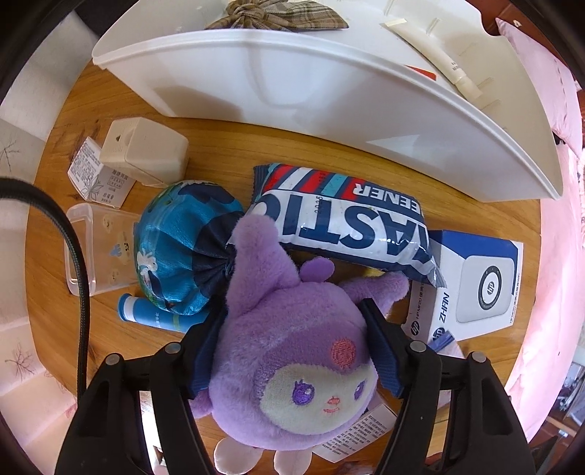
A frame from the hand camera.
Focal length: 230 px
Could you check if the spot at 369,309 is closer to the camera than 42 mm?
no
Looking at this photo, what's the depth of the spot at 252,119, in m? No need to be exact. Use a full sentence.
The distance between the lens and the spot at 252,119 is 0.14 m.
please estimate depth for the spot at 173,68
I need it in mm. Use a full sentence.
The distance from the camera to the spot at 173,68 is 75 mm.
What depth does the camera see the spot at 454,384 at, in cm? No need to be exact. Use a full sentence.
From the lens, the spot at 454,384 is about 6 cm away.
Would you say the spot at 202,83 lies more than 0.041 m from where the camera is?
yes
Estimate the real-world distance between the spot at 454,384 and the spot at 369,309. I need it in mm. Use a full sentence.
The distance separating the spot at 454,384 and the spot at 369,309 is roughly 57 mm.
